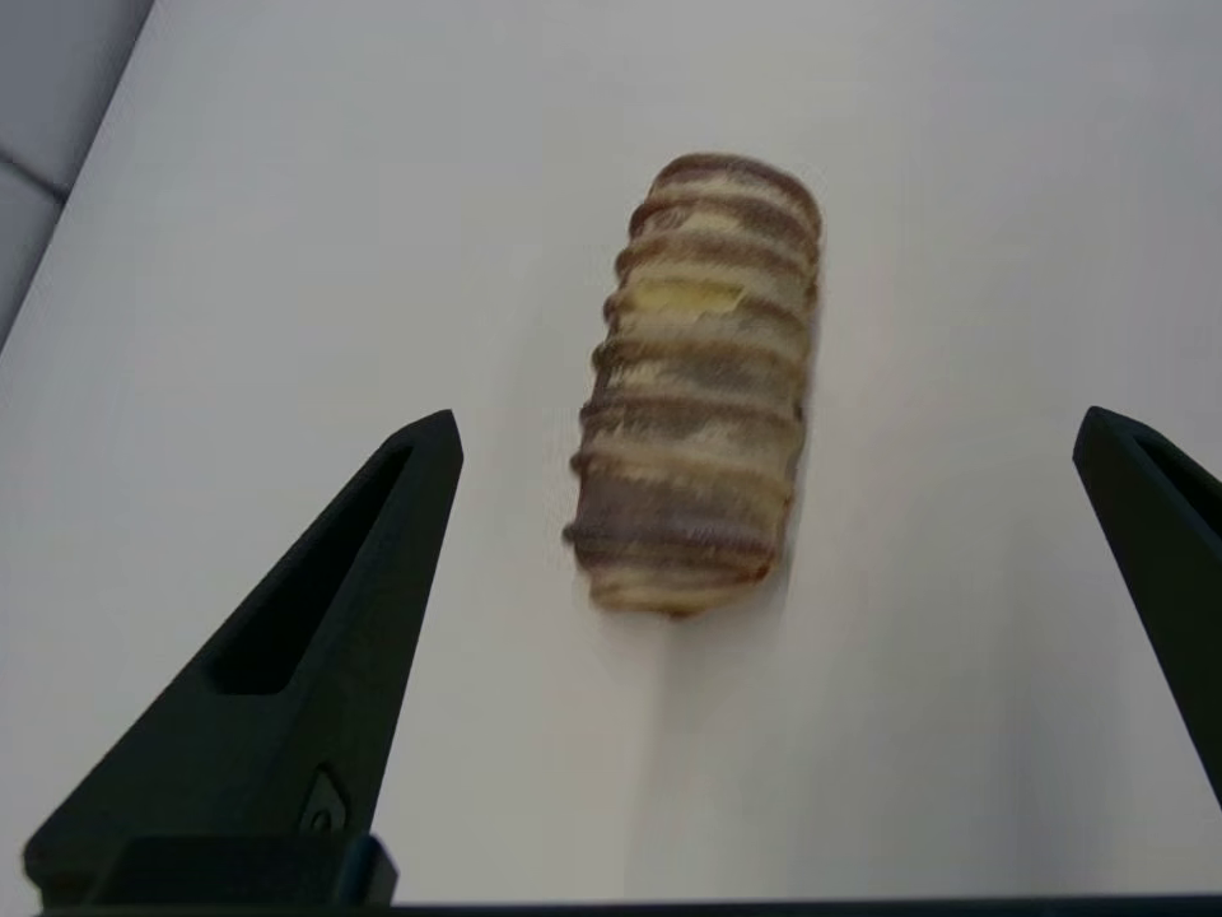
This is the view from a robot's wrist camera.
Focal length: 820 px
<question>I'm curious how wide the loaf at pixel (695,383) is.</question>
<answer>66 millimeters</answer>
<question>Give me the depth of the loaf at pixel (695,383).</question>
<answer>236 millimeters</answer>
